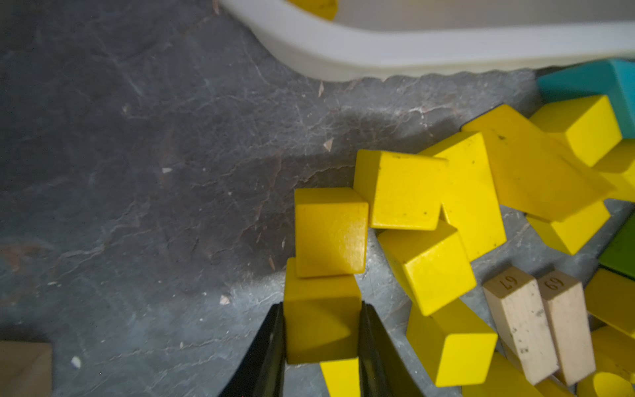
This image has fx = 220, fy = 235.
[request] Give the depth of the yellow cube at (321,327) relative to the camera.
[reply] 82 mm.
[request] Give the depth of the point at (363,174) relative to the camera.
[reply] 101 mm.
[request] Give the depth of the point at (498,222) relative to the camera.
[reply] 116 mm.
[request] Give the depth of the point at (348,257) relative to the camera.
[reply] 90 mm.
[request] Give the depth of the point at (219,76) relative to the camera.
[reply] 97 mm.
